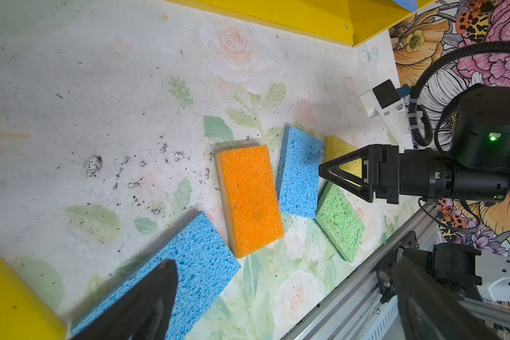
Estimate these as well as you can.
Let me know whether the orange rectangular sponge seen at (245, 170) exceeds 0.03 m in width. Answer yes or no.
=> Yes
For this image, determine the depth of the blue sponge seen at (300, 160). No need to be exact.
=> 34 cm
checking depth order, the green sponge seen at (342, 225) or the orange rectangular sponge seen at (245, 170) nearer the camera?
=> The orange rectangular sponge
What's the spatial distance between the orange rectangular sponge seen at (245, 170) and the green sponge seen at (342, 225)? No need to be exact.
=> 20 cm
